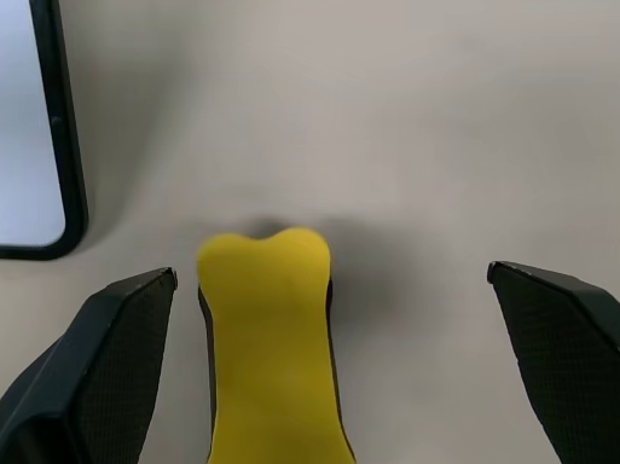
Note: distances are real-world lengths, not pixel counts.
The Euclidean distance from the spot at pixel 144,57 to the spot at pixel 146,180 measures 0.04 m.
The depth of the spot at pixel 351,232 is 0.15 m.
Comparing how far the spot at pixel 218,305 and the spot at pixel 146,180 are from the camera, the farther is the spot at pixel 146,180.
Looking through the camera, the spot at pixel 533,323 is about 0.09 m away.
